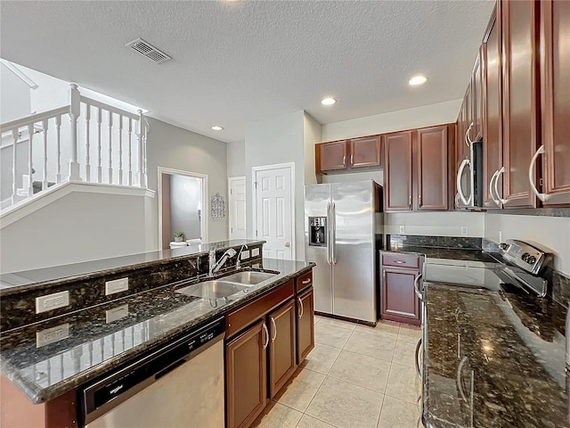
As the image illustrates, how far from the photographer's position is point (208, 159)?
521cm

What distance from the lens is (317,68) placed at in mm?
2709

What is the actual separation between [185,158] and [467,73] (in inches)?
168

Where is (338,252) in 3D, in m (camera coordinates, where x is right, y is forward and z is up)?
(0.72, 3.49, -0.52)

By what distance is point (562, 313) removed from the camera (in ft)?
4.24

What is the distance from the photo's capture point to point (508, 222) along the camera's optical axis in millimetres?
2422

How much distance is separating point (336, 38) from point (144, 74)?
2.04 m

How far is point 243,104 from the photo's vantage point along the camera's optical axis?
362 cm

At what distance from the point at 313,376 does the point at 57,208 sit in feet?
9.71

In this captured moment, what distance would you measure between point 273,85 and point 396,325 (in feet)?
11.0

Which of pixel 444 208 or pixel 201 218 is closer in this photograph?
pixel 444 208

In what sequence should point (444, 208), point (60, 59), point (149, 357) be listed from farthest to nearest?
1. point (444, 208)
2. point (60, 59)
3. point (149, 357)

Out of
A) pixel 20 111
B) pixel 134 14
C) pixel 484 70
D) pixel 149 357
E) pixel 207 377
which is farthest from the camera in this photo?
pixel 20 111

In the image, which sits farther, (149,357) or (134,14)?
(134,14)

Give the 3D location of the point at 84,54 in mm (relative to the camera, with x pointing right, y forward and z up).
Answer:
(-1894, 2453, 1499)

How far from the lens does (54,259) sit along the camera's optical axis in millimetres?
2561

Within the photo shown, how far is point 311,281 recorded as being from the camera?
2.52 meters

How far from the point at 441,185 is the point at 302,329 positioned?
2480 millimetres

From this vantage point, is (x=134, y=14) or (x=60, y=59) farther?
(x=60, y=59)

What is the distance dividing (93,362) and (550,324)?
6.22 ft

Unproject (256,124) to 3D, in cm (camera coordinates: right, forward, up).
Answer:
(-47, 426, 147)

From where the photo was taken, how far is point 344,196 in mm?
3420

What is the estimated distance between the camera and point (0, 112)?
4.17 metres
